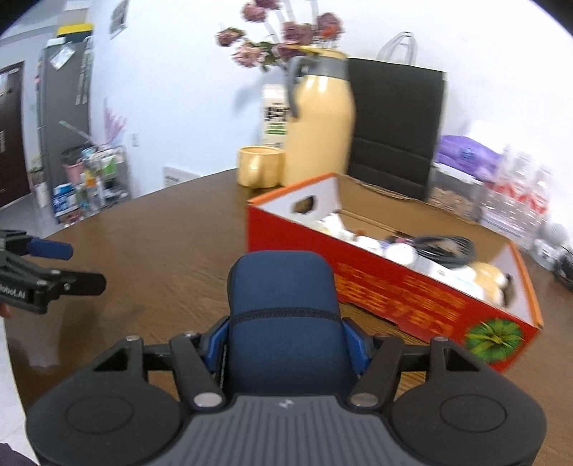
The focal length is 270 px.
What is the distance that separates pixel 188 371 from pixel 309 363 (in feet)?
0.165

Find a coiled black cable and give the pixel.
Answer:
[448,247]

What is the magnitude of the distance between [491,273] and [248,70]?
93.3cm

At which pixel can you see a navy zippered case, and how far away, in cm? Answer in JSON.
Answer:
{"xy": [285, 315], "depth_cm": 11.4}

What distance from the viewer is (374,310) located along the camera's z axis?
0.817 ft

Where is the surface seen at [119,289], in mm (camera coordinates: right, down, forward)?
(-187, 34, 253)

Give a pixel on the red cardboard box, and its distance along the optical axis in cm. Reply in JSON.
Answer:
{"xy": [394, 298], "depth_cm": 22.9}

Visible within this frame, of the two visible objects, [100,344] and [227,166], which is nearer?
[100,344]

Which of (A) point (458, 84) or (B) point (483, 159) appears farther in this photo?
(A) point (458, 84)

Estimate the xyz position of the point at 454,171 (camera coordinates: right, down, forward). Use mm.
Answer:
(332, -173, 433)

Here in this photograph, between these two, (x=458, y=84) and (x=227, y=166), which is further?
(x=227, y=166)

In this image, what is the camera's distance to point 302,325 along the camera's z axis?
0.111m

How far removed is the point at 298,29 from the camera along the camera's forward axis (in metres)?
0.414

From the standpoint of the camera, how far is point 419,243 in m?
0.300

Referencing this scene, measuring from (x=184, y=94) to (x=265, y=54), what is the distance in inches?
25.12

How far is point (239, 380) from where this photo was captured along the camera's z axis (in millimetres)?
98

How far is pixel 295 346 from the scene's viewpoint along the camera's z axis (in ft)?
0.343

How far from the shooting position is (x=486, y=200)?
0.484 metres

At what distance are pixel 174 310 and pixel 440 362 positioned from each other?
0.233m

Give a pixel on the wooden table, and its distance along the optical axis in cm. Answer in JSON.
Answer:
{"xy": [161, 244], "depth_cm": 33.9}

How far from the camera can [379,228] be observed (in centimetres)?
43.8
